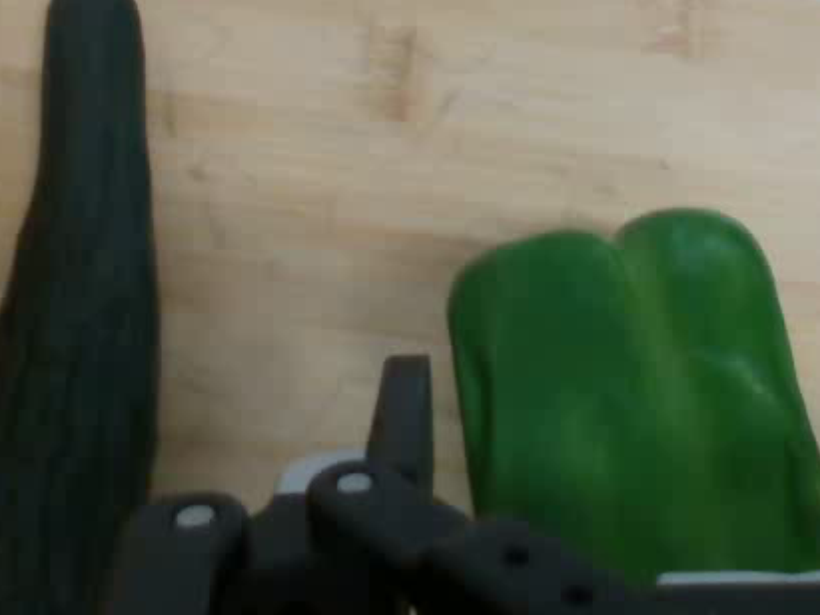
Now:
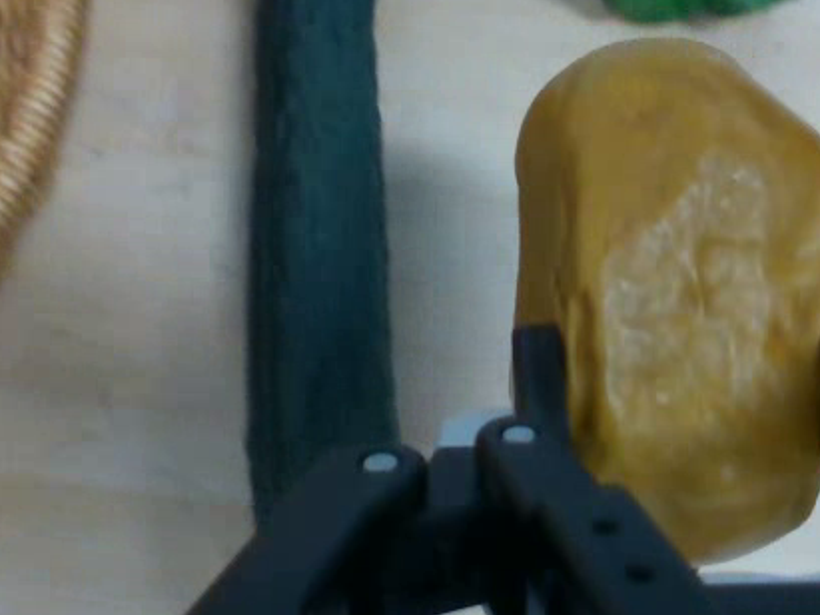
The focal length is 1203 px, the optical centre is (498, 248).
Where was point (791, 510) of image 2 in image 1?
out of view
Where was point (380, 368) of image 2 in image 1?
out of view
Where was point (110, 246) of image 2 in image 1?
out of view
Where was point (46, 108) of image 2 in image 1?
out of view
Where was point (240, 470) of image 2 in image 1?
out of view
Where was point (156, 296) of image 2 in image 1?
out of view
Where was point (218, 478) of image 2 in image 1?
out of view
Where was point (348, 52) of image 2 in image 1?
out of view
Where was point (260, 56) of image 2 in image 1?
out of view
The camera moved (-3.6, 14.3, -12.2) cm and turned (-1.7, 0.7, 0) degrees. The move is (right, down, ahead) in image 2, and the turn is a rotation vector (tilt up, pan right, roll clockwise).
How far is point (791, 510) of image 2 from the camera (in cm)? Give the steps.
In image 1: out of view, so can't triangulate
Depth ≈ 18.6 cm
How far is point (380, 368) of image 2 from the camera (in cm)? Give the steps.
In image 1: out of view, so can't triangulate
Depth ≈ 31.5 cm
